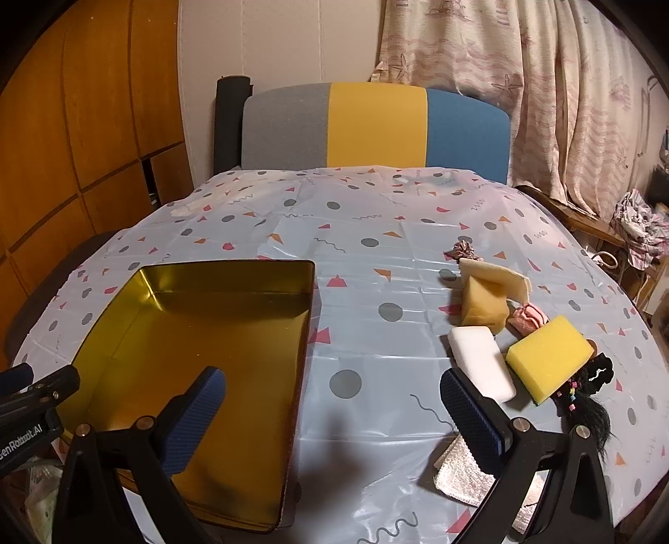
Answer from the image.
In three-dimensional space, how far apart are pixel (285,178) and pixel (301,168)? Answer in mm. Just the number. 269
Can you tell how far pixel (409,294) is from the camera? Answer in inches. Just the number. 13.3
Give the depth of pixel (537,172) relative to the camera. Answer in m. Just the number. 0.809
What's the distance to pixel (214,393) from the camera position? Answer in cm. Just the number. 9.4
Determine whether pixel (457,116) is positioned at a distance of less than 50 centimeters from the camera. No
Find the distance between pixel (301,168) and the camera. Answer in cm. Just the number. 93.8
